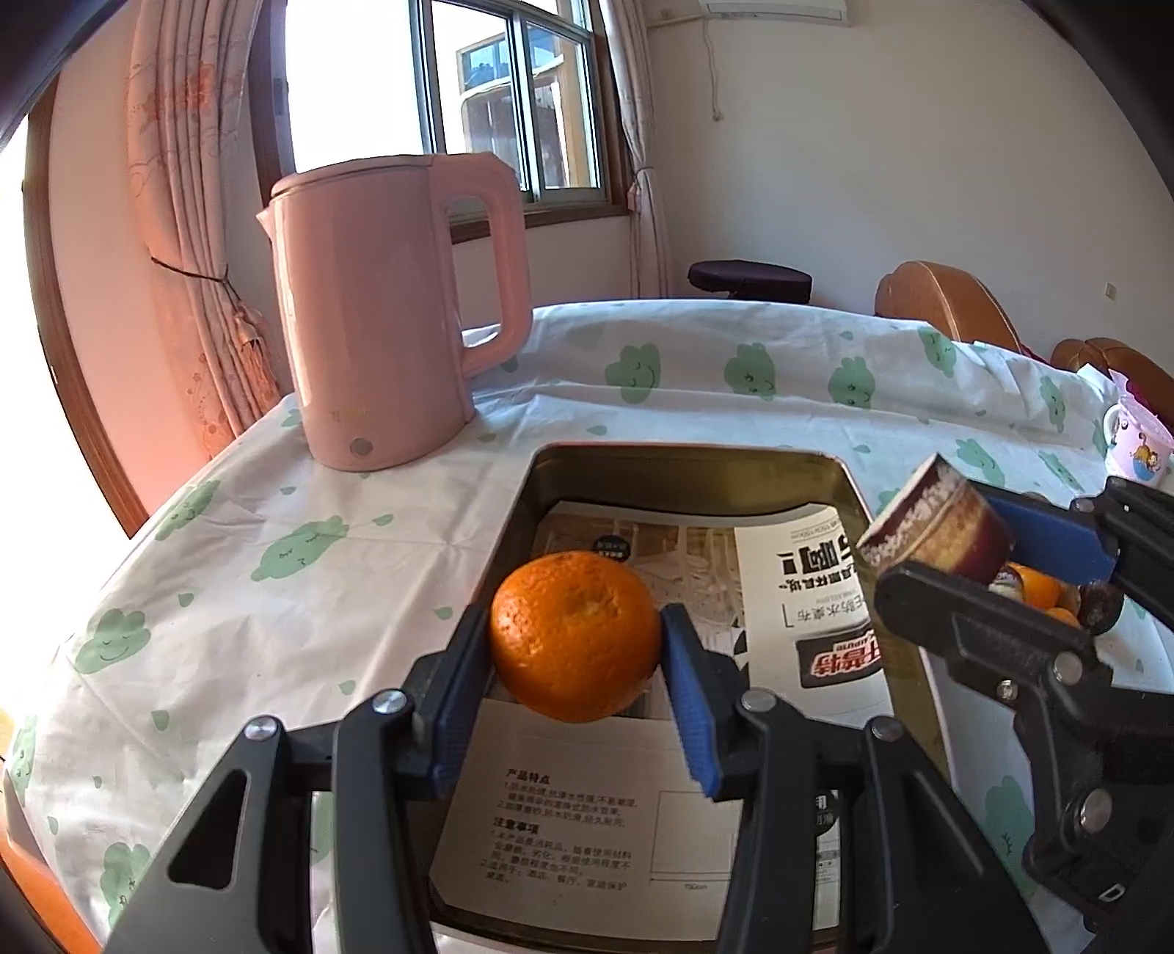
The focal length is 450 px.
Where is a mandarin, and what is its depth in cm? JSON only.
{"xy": [574, 635], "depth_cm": 9.9}
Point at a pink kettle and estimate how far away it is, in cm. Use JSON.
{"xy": [389, 316], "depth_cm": 25.6}
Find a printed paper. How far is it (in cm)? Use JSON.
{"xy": [800, 580], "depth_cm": 18.4}
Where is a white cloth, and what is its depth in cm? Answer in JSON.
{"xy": [294, 514], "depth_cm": 26.1}
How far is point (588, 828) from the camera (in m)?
0.116
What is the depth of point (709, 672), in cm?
8.6
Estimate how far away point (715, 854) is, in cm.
10.3
